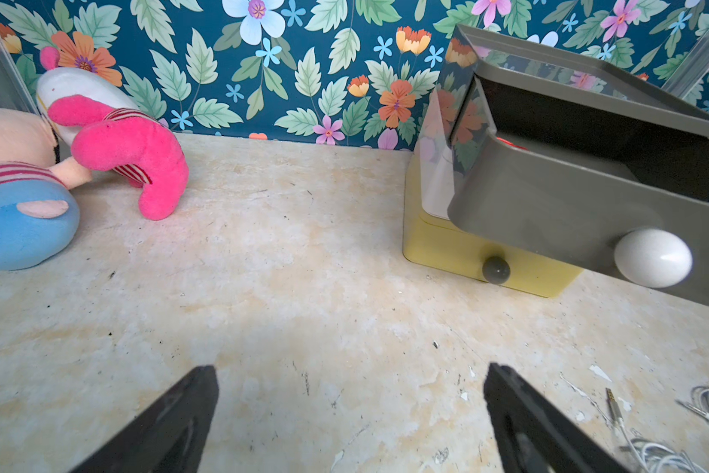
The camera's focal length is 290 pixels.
<question>Looking at the wrist feed, should the fingers be moved up or down to point at the pulled-out grey plastic drawer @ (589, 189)?</question>
<answer>Up.</answer>
<question>Give the distance from the end effector fingertips to the yellow bottom tier. I need it in mm.</question>
<answer>259 mm.</answer>
<question>Determine if the end effector, advanced 32 mm along its pointing direction, would still be short of the pulled-out grey plastic drawer. Return a boolean.</question>
<answer>True</answer>
<question>Check: the pulled-out grey plastic drawer lies to the left of the end effector? Return a boolean.</question>
<answer>False</answer>
